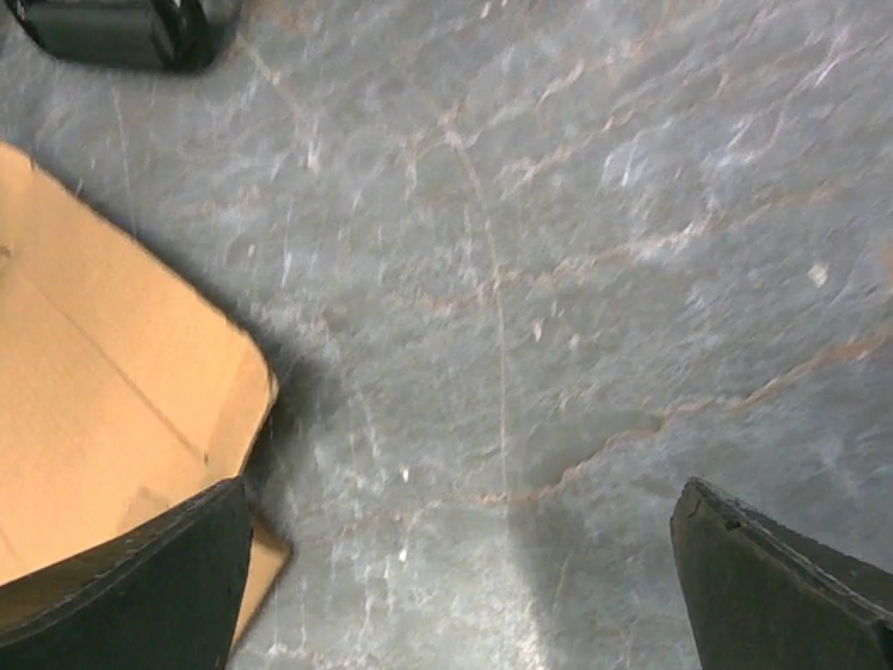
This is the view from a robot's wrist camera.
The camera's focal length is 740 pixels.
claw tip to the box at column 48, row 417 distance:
23.7 cm
